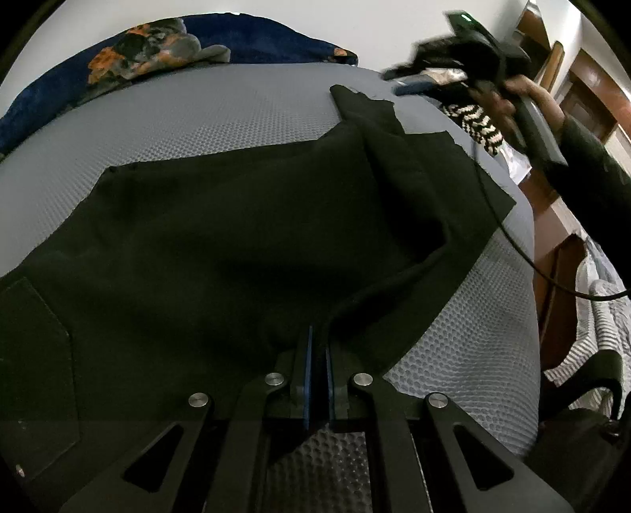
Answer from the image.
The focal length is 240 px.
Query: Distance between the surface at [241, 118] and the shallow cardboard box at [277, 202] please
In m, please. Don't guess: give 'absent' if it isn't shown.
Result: absent
Query: Point to the black pants, then give the depth in m. Don't guess: give 'absent' if it isn't shown.
Result: [244, 237], 0.142 metres
